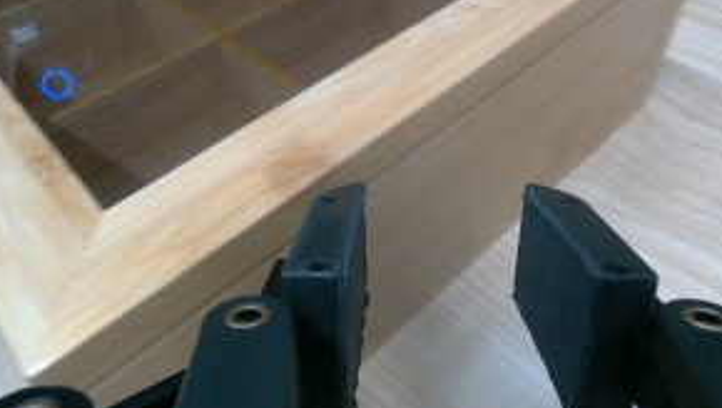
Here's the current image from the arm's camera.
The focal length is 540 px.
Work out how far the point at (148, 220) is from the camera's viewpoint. It's roughly 4.2 inches from the lens.
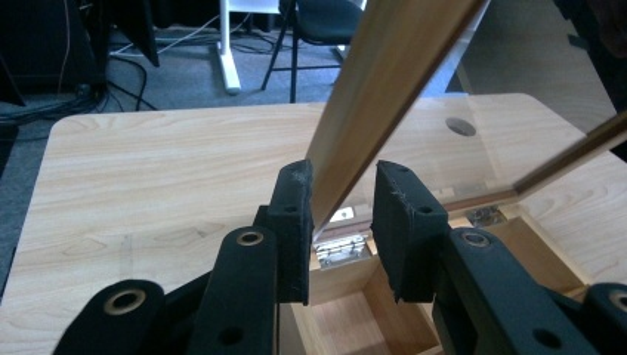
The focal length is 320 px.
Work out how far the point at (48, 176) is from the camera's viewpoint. It's roughly 12.3 inches from the lens.
